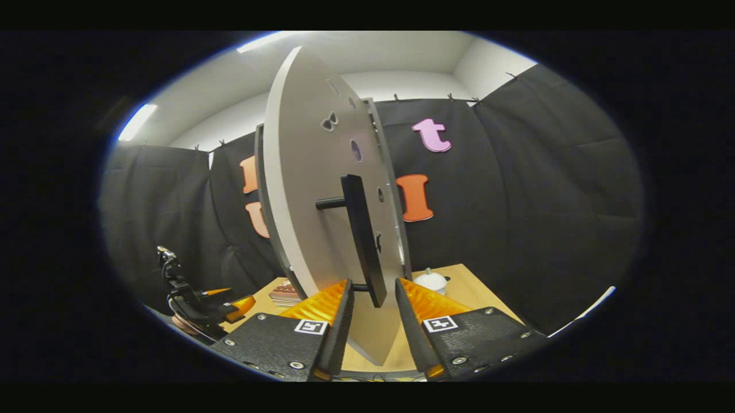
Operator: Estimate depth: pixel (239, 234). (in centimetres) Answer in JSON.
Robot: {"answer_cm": 104.4}
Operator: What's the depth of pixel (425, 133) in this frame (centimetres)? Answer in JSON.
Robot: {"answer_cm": 88.2}
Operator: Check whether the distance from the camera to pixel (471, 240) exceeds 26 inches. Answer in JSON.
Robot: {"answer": true}
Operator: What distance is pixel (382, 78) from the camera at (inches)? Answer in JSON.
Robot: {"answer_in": 52.9}
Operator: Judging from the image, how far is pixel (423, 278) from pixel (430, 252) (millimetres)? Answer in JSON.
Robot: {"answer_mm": 388}
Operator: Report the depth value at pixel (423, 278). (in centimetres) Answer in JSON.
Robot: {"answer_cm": 58.5}
